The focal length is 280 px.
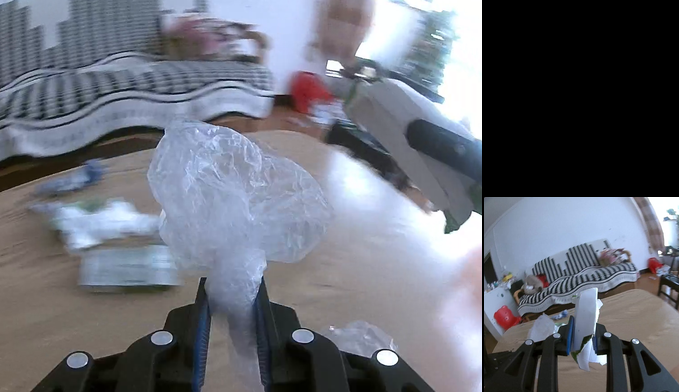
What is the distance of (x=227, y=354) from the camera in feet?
0.74

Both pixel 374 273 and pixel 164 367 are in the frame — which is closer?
pixel 164 367

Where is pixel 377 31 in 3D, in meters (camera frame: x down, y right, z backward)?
(-1.549, 1.278, -2.004)

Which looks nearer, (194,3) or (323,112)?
(194,3)

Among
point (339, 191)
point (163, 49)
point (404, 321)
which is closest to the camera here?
point (404, 321)

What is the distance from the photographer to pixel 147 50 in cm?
120.7

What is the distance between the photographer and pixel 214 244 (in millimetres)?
102

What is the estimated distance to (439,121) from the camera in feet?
0.46

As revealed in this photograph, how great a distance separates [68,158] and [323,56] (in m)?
2.29

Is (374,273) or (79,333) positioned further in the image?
(374,273)

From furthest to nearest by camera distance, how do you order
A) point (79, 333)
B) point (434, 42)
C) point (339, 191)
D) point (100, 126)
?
point (434, 42), point (100, 126), point (339, 191), point (79, 333)

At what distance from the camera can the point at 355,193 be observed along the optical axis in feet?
1.60

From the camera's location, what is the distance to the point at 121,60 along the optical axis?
1127 millimetres

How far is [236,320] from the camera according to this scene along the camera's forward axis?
0.09m

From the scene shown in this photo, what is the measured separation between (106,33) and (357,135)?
4.365ft

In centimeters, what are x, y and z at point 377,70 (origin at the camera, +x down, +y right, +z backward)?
(-123.1, 132.6, -225.2)

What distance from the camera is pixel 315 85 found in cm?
216.3

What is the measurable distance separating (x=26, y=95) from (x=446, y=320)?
3.983ft

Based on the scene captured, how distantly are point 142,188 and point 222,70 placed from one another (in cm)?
78.5

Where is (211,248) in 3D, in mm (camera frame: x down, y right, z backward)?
(20, -11, -102)

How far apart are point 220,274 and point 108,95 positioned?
2.903 feet

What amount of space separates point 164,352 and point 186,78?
1.00 m

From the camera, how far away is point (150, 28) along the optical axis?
1.17 metres
